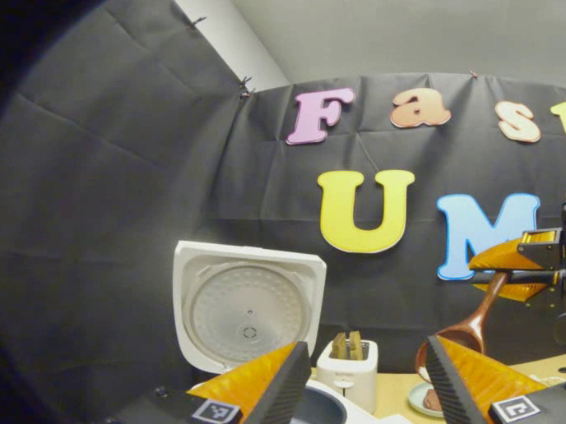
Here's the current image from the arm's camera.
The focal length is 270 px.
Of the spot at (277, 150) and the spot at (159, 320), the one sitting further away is the spot at (277, 150).
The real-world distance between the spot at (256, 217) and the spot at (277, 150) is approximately 0.342 meters.
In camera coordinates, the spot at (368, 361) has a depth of 0.494 meters.
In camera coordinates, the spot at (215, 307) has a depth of 0.371 meters.
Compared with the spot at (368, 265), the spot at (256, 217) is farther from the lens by 0.225 meters.
